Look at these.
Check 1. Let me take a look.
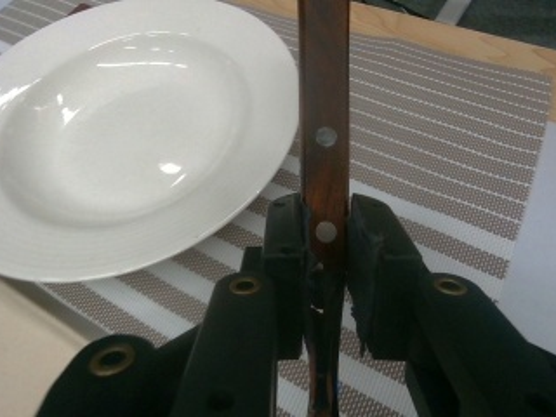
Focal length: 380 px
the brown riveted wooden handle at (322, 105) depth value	0.09m.
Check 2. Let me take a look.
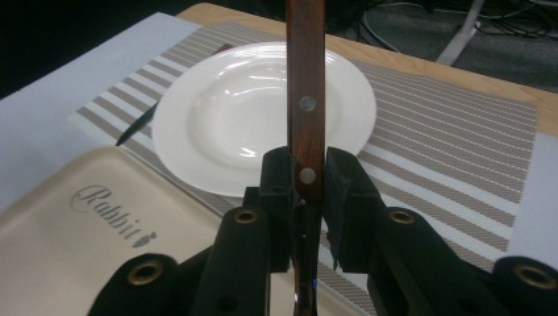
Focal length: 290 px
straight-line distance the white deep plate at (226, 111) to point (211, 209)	0.12m.
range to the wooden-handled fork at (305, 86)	0.09m.
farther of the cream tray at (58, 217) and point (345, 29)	Point (345, 29).
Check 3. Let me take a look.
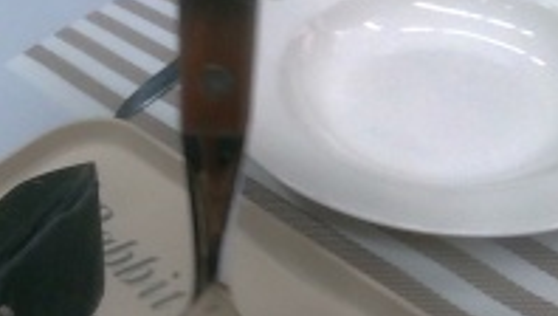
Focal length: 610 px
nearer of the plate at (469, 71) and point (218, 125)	Point (218, 125).
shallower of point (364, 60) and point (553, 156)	Point (553, 156).
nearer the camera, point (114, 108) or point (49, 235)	Point (49, 235).
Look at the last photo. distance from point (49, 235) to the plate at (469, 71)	0.28m.
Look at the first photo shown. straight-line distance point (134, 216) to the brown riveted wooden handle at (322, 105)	0.15m.
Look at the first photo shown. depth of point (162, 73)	0.27m.
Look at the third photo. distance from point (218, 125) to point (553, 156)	0.20m.
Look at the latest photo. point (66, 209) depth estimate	0.08m.
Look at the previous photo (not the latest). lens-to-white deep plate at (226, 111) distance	0.32m.
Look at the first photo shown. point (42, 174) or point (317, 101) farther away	Point (42, 174).
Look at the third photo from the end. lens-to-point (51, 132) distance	0.25m.
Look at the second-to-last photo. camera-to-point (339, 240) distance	0.08m.
